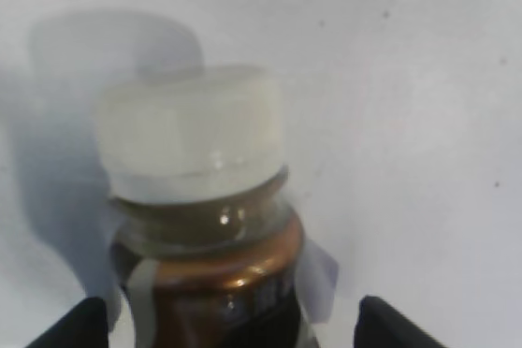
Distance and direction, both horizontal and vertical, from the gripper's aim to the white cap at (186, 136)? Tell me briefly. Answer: Just 0.7 centimetres left and 5.9 centimetres up.
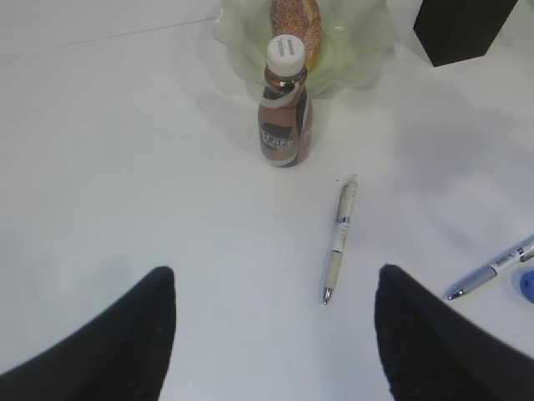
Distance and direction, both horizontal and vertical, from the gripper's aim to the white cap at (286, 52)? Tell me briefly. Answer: Just 1.2 centimetres right and 5.5 centimetres up.
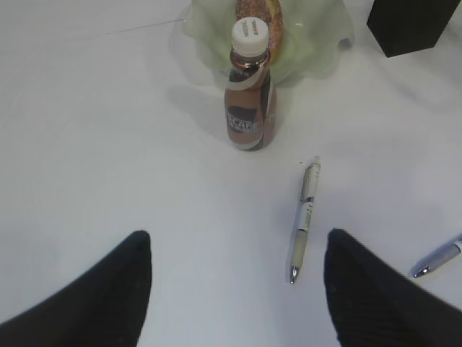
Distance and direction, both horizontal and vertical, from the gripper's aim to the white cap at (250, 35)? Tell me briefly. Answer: Just 1.3 centimetres right and 6.4 centimetres up.
